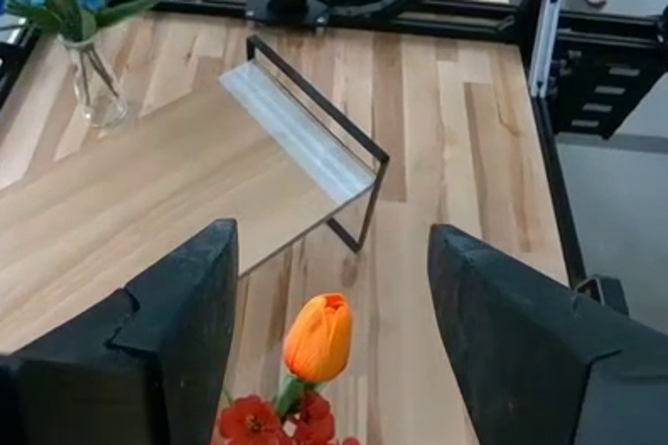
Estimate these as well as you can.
Report the depth value at the vase located at column 107, row 108. A rough figure will do.
=> 71 centimeters
The orange bloom located at column 319, row 334: how wide? A rough figure will do.
=> 3 centimeters
